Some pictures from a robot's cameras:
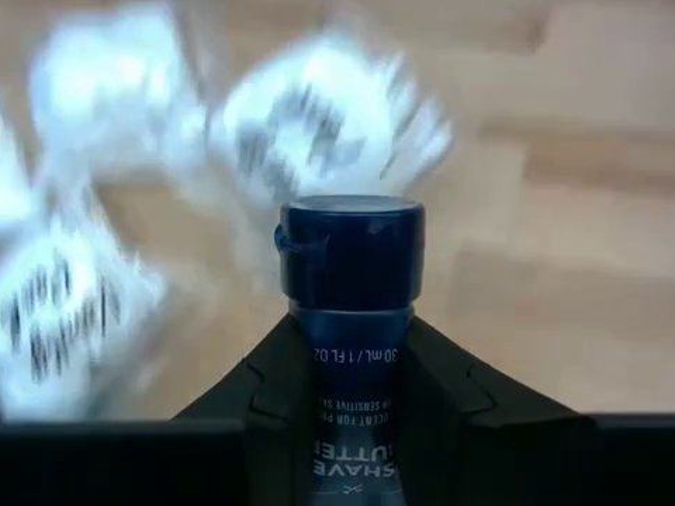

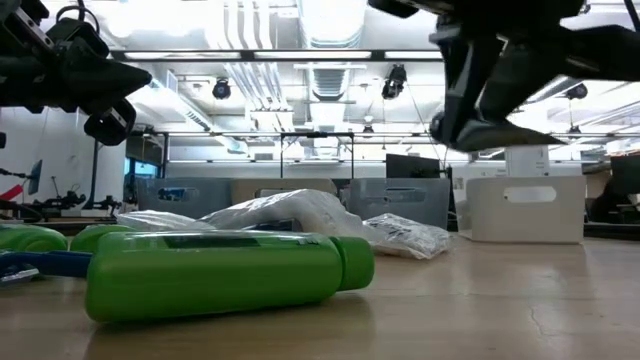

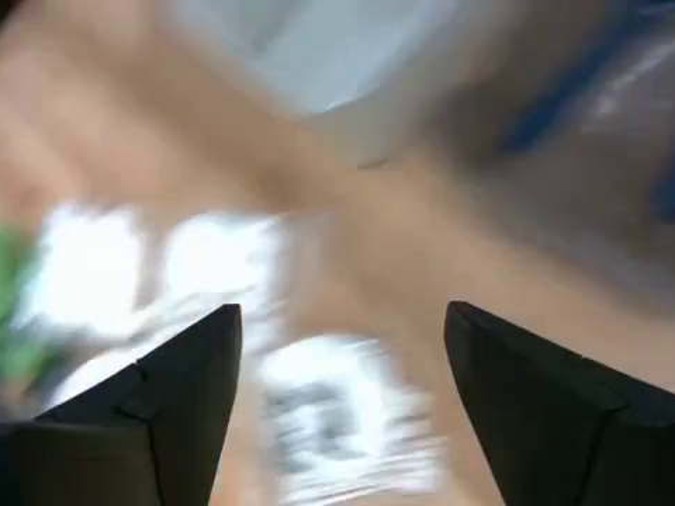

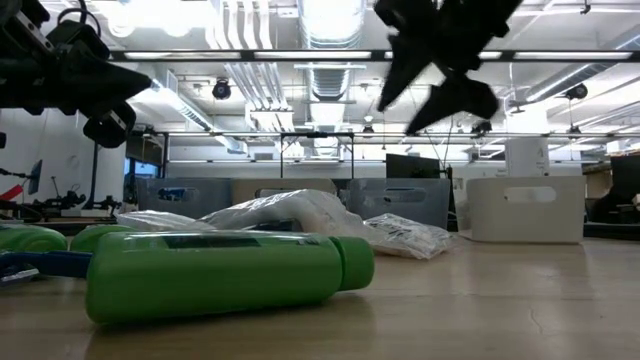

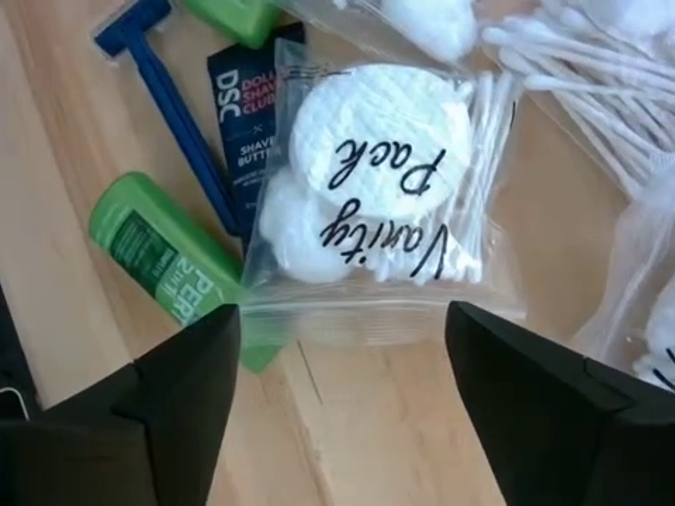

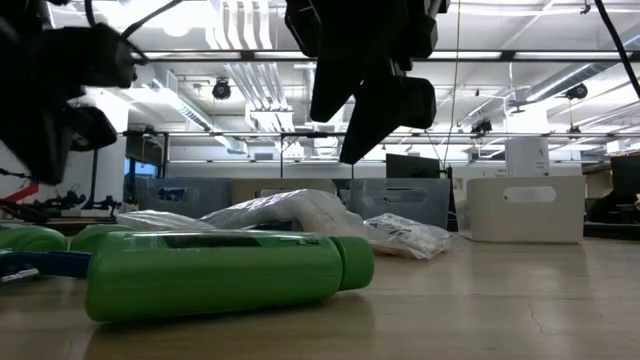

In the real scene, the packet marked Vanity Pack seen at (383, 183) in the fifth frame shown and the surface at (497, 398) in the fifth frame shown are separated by 3.2 inches, point to point.
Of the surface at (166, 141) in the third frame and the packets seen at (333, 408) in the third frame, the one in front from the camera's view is the packets seen at (333, 408) in the third frame.
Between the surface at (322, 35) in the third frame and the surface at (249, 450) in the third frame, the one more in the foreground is the surface at (249, 450) in the third frame.
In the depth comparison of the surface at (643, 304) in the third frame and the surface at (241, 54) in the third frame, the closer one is the surface at (643, 304) in the third frame.
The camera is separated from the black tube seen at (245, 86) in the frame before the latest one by 7.4 inches.
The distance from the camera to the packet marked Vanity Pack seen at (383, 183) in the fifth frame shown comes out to 6.0 inches.
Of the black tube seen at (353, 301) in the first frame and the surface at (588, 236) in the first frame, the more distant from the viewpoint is the surface at (588, 236) in the first frame.
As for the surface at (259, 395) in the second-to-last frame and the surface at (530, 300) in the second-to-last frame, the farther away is the surface at (259, 395) in the second-to-last frame.
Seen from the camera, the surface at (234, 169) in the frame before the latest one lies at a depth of 7.1 inches.
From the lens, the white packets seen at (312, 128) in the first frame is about 7.0 inches away.
